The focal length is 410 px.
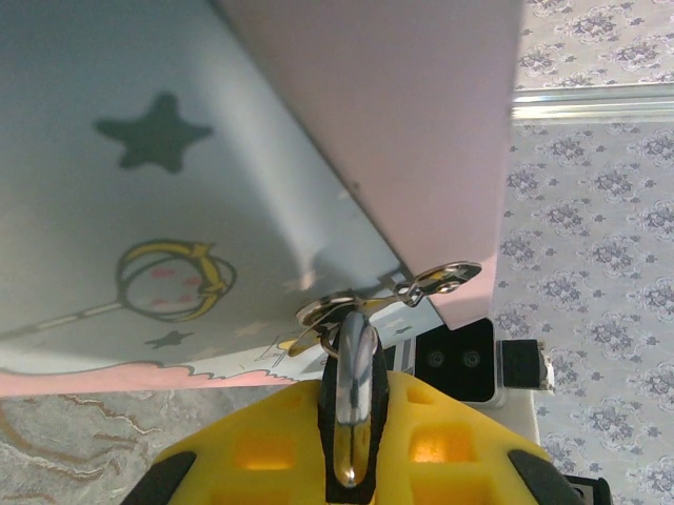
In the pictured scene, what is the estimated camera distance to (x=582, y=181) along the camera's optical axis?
2.095ft

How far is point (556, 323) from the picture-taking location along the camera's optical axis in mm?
594

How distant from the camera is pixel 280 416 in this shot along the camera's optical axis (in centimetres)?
7.5

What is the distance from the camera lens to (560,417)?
0.557 metres

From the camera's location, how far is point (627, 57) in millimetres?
576

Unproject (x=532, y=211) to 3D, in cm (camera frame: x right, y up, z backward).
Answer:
(30.0, 6.5, -64.9)

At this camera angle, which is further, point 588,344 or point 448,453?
point 588,344

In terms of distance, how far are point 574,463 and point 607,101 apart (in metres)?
0.536

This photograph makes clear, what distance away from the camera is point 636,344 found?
21.86 inches

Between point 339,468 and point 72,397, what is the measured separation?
115mm

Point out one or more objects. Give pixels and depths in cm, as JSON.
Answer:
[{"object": "padlock", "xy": [353, 400], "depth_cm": 6.6}]

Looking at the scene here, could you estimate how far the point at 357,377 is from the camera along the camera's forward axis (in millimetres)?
68

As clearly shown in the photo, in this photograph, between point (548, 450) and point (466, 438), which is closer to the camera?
point (466, 438)

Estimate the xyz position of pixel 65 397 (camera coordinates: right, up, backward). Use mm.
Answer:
(-91, -47, -134)

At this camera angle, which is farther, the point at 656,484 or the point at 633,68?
the point at 633,68

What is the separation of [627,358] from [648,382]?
1.43 inches

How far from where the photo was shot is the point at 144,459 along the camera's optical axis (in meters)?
0.168

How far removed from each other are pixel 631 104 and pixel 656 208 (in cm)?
16.9
